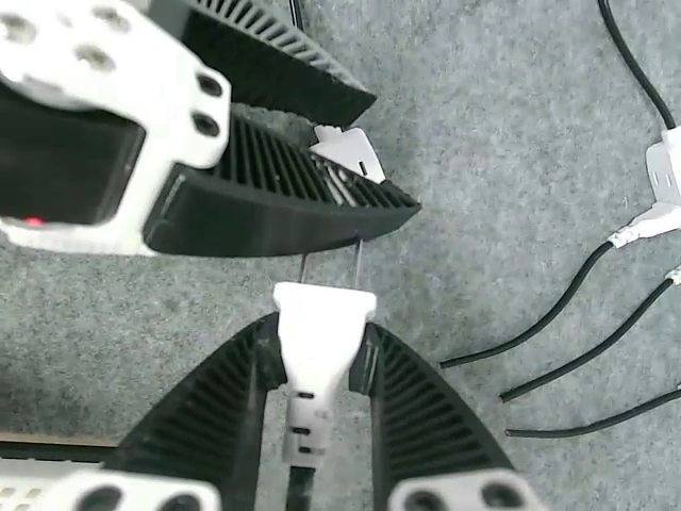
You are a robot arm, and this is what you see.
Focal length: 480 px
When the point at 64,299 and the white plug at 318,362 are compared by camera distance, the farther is the point at 64,299.
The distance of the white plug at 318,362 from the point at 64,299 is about 16 cm.
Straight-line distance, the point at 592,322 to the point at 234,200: 27 cm.
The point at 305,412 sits 11 cm from the camera.
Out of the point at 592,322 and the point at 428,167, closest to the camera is the point at 428,167.
